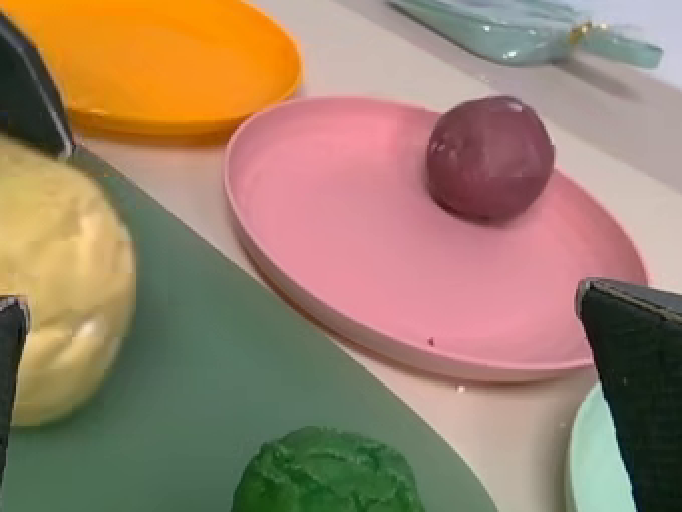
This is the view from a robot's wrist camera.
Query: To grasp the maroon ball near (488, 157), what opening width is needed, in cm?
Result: 5.9 cm
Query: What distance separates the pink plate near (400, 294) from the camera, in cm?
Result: 32.9 cm
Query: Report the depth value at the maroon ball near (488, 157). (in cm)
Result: 36.7 cm
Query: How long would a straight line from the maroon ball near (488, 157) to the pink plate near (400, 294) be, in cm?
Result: 8.8 cm
